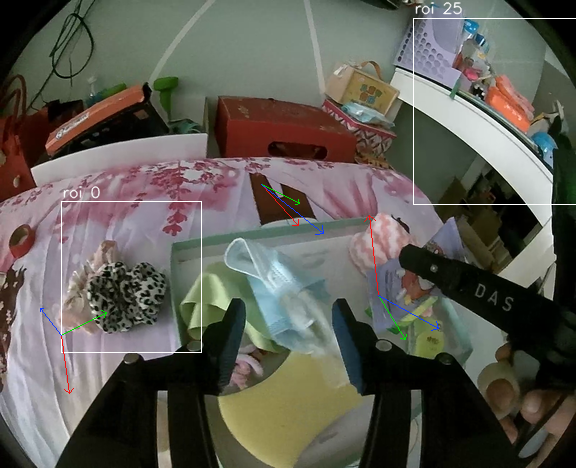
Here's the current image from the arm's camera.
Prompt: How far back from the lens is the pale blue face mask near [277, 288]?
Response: 15 cm

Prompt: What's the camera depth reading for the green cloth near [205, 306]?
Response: 16 cm

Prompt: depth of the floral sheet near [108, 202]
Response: 23 cm

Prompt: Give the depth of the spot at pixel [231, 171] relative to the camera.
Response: 33 cm

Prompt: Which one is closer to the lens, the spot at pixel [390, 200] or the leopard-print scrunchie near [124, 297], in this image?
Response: the leopard-print scrunchie near [124, 297]

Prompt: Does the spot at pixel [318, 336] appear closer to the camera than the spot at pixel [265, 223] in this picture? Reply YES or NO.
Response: YES

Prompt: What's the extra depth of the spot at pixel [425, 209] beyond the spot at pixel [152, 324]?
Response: 26 cm

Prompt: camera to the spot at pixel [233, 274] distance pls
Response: 18 cm

